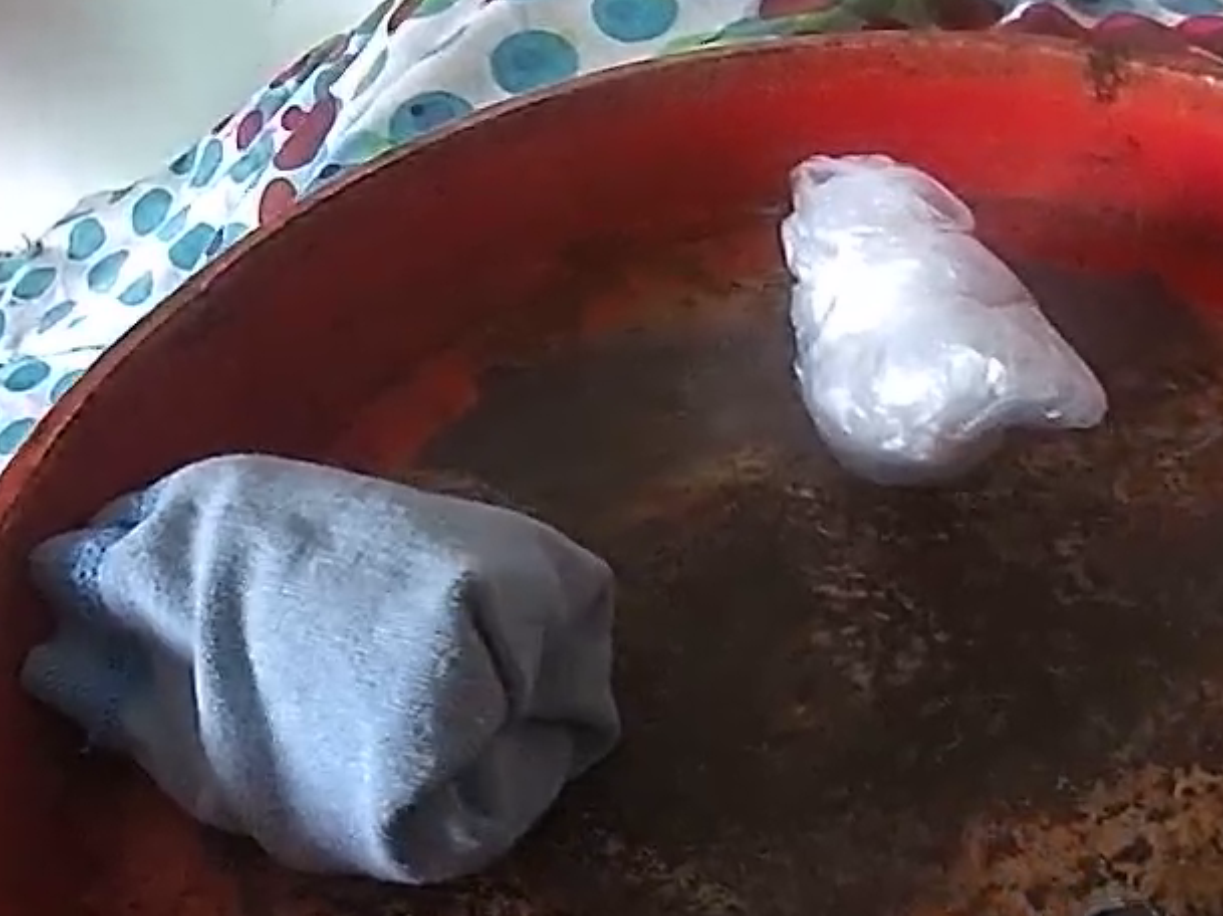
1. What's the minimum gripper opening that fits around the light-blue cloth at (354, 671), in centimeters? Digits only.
5.3
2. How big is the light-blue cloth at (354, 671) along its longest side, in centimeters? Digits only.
8.9
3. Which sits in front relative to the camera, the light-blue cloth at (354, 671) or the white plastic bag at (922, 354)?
light-blue cloth
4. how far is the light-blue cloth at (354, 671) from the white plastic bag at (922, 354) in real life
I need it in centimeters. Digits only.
9.8
